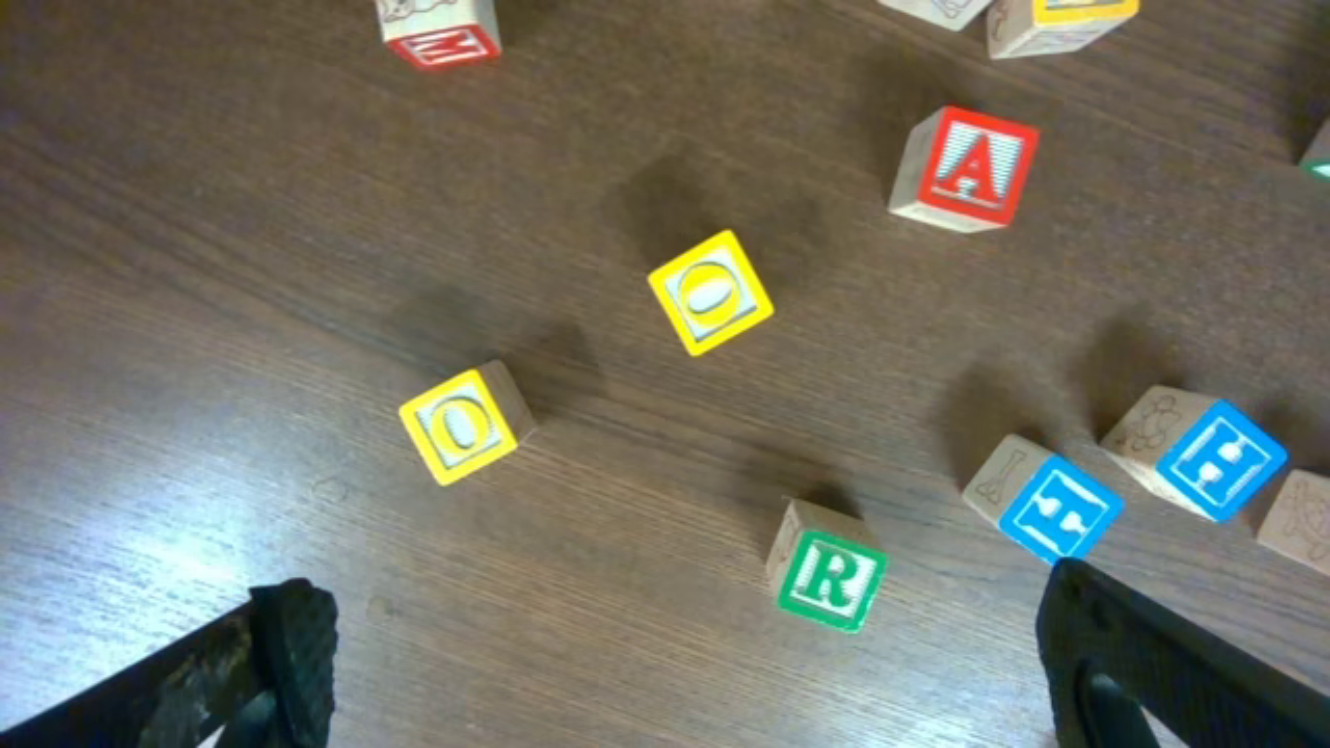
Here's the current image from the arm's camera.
Seen in the photo, is the blue block @ <1227, 458> positioned left or right of the red-marked cube @ <441, 32>?
A) left
B) right
=> B)
Determine whether the red-marked cube @ <441, 32> is down or up from the blue block @ <1227, 458> in the image.
A) down
B) up
=> B)
Does the width of the blue block @ <1227, 458> exceed 5 cm?
A) No
B) Yes
=> A)
